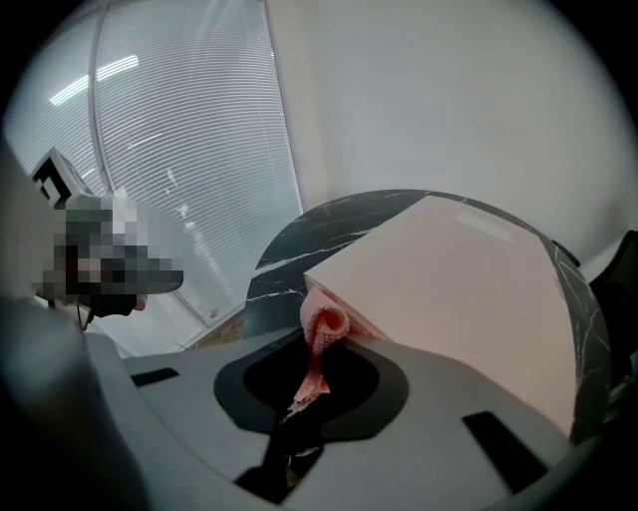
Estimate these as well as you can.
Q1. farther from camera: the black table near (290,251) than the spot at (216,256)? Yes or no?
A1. No.

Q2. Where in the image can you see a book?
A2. Not in view.

